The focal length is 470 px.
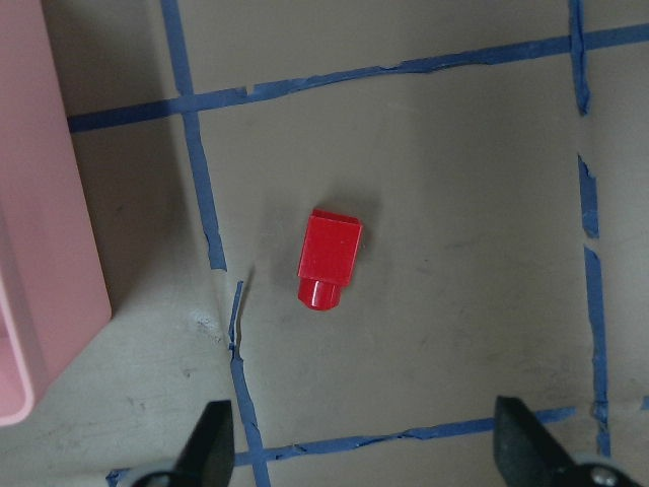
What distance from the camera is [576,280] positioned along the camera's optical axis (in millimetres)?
305

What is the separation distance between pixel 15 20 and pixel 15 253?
0.126 metres

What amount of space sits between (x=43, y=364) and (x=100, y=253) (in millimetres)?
99

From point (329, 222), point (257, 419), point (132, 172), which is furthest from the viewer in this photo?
point (257, 419)

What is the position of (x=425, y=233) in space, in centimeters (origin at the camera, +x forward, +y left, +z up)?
(30.0, -6.3, 0.6)

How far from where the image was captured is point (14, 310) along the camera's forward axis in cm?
20.5

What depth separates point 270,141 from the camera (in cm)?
29.0

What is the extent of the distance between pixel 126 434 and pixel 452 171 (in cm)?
28.3

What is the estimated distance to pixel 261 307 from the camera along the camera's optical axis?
1.016 ft

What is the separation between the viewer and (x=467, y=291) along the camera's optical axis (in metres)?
0.307

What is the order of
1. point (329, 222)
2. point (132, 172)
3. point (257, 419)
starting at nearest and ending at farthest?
point (329, 222) → point (132, 172) → point (257, 419)

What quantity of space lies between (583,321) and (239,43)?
0.919ft

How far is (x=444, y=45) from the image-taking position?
0.917 feet

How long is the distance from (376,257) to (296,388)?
105 mm

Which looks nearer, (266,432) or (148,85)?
(148,85)

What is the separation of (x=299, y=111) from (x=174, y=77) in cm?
7.7

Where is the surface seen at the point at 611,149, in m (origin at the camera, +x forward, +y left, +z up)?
(0.290, -0.176, 0.058)

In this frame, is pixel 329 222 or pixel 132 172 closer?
pixel 329 222

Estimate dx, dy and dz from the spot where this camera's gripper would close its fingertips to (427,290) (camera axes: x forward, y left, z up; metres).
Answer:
(0.147, -0.054, 0.027)

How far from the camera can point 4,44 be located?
230mm

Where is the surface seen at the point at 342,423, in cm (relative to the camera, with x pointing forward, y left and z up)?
(32.4, -1.1, -12.4)

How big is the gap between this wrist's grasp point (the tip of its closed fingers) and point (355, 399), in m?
0.168

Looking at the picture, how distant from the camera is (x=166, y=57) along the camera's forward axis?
28.1 cm

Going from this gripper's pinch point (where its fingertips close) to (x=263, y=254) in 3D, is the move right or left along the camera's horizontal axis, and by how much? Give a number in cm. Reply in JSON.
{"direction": "left", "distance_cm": 5.3}

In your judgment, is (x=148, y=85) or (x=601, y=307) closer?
(x=148, y=85)

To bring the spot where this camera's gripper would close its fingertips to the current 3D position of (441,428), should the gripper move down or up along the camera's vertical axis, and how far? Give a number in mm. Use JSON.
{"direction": "down", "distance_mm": 70}

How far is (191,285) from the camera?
30.7 cm
